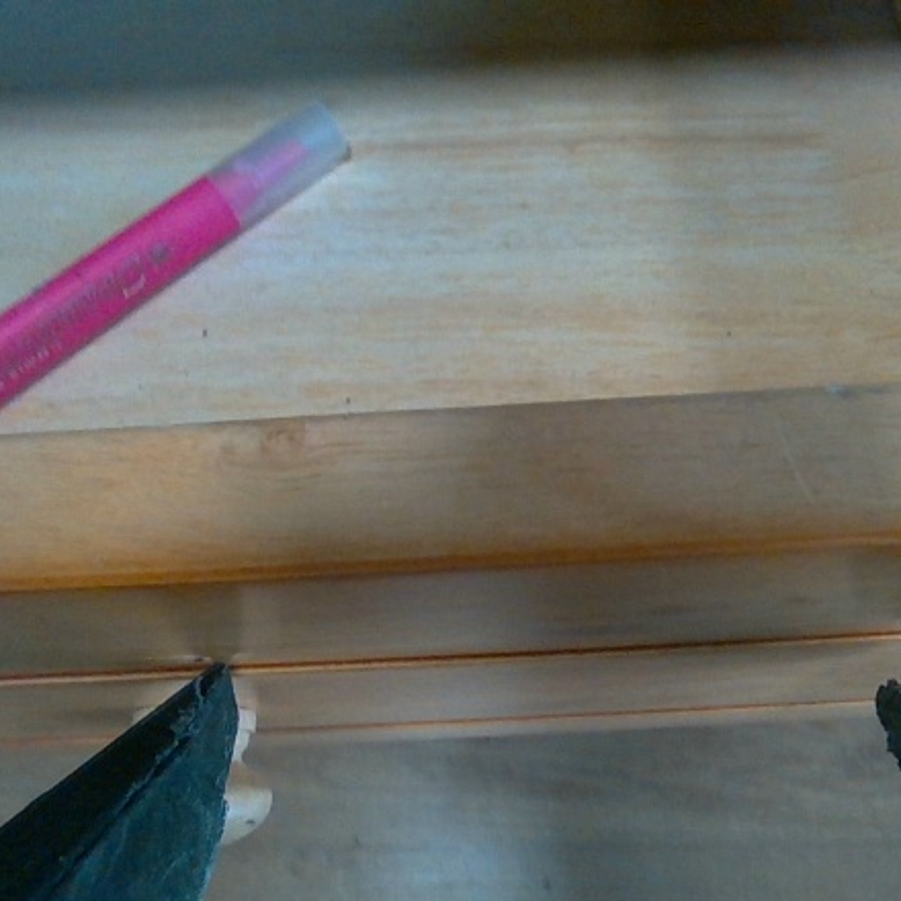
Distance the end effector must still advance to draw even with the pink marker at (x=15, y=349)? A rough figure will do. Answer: 0.11 meters.
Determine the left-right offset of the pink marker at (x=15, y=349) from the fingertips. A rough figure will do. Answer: Left: 0.12 meters.
